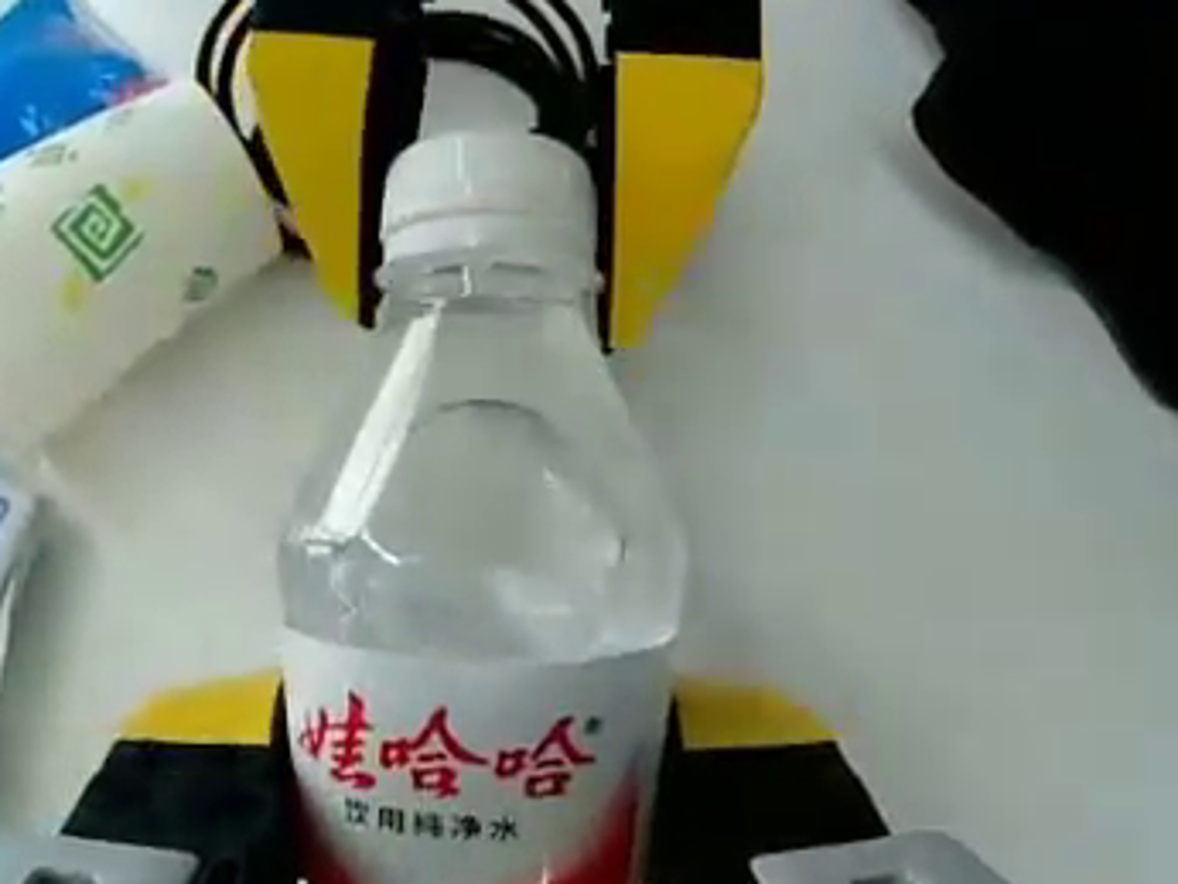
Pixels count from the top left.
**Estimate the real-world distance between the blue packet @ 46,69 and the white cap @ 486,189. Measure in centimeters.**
18.0

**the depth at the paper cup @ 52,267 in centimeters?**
12.7

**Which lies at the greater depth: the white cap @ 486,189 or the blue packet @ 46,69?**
blue packet

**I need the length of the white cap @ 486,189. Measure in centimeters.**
2.8

